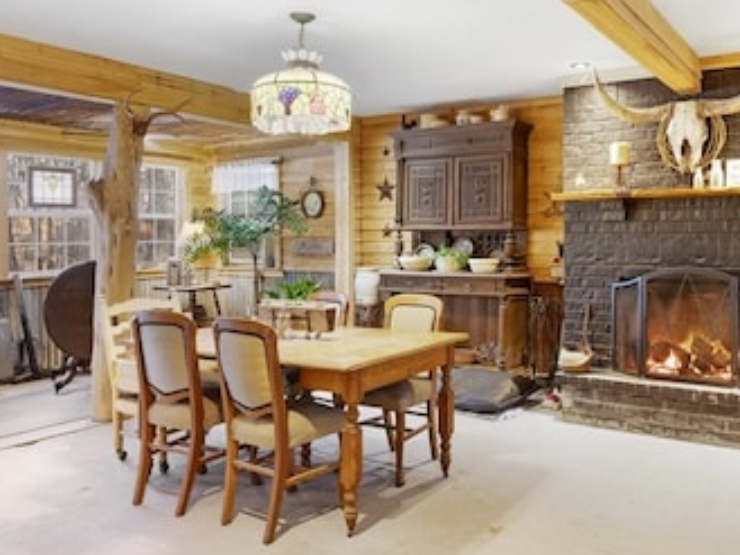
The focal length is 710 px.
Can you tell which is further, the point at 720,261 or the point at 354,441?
the point at 720,261

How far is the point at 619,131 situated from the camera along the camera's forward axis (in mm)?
4850

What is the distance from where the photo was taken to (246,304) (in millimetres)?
8157

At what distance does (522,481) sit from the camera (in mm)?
3672

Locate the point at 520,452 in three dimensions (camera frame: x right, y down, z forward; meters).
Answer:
(0.90, 1.02, 4.15)

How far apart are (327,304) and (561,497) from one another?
1.56 metres

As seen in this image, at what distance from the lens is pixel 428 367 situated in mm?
3667

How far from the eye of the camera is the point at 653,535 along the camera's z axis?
2964 millimetres

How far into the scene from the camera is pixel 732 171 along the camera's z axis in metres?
4.34

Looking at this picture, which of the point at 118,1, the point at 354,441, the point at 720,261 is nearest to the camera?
the point at 354,441

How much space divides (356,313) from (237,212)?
2424mm

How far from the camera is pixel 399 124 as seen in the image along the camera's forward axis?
672 centimetres

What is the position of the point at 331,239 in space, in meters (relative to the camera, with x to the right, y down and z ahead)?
(-0.37, -0.41, 7.47)

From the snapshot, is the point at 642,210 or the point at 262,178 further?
the point at 262,178

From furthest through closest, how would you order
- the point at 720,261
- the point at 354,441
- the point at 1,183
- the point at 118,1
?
the point at 1,183
the point at 720,261
the point at 118,1
the point at 354,441

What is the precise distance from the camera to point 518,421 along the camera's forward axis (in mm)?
4844

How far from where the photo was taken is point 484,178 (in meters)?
5.87

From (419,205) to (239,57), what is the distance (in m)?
2.13

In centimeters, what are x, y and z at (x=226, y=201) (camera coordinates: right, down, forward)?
(-165, -91, 849)

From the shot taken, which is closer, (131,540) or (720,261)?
(131,540)

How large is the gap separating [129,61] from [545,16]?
2.89 meters

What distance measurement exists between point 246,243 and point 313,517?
462 centimetres

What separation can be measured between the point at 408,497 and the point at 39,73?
340 centimetres
